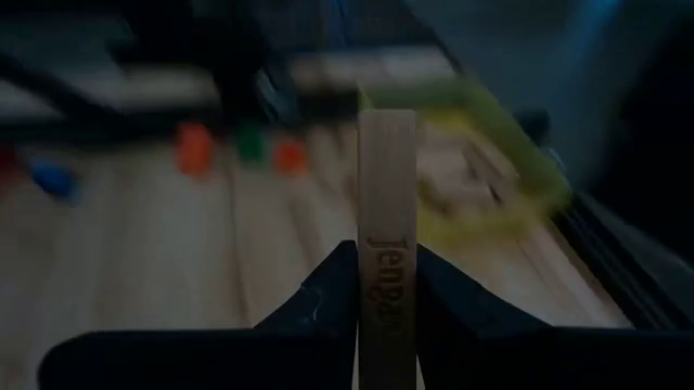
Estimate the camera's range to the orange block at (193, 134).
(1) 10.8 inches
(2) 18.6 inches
2
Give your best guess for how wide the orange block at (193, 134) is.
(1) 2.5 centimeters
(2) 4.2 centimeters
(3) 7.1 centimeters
2
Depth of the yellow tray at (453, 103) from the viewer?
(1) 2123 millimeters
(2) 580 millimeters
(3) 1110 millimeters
2
